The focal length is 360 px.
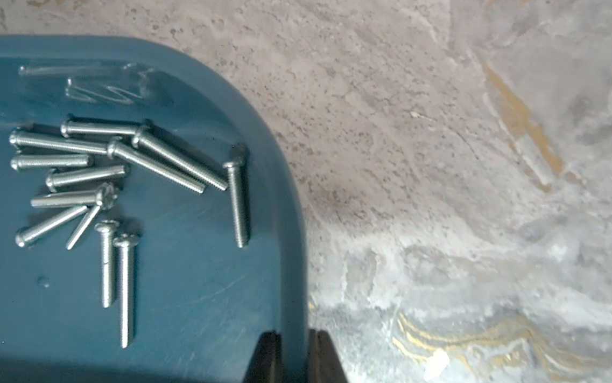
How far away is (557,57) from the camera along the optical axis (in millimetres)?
137

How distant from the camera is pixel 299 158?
0.152 m

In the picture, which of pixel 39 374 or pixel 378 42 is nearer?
pixel 378 42

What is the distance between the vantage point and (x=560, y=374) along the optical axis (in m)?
0.154

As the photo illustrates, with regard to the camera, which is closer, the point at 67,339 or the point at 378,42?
the point at 378,42

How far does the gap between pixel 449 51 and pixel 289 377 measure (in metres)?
0.122

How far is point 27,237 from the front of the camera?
160 millimetres

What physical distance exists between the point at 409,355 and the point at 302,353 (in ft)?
0.288

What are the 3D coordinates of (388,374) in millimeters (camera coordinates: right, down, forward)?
(34, 69, 160)

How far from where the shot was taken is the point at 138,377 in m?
0.161

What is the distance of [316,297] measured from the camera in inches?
6.24

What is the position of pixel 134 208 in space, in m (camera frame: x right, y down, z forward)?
(-0.074, 0.006, 0.156)

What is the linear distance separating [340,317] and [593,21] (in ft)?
0.482

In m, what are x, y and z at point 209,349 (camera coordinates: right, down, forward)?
(-0.040, 0.060, 0.158)

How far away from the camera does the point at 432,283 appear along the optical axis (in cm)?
15.3

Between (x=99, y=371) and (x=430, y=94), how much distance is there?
0.578 ft

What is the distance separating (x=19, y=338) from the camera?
6.50 inches

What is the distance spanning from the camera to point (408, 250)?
152mm

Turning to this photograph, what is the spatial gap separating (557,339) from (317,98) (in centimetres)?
13.0

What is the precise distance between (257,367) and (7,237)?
149 mm
